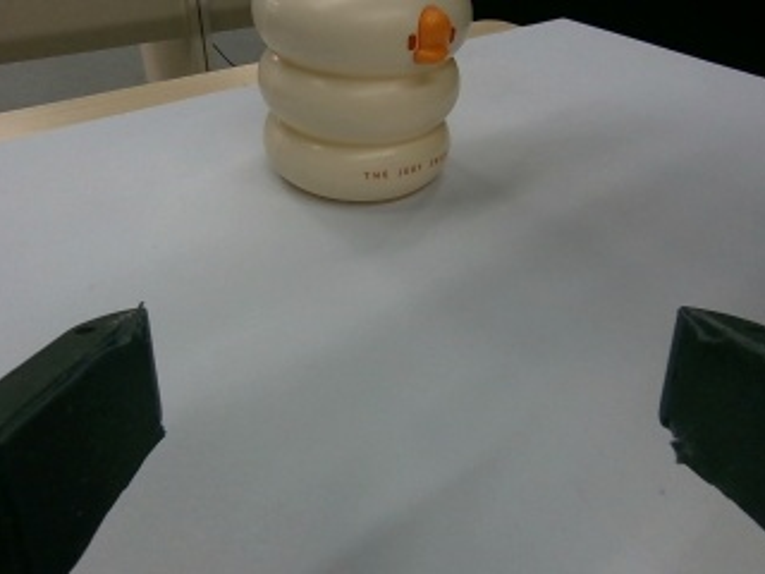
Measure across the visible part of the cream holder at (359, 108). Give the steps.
Physical span ≈ 9.3 cm
Opposite edges: (266, 101), (455, 101)
Span in the image = 455 − 266 = 189 px
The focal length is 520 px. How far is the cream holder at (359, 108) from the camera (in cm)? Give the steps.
Depth = focal length × physical span ÷ span in the image = 520 × 9.3 ÷ 189 = 25.6 cm
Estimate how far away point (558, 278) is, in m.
0.24
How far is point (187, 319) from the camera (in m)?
0.21
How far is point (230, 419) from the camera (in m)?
0.18
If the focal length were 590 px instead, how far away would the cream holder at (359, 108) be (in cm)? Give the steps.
Depth = focal length × physical span ÷ span in the image = 590 × 9.3 ÷ 189 = 29.0 cm
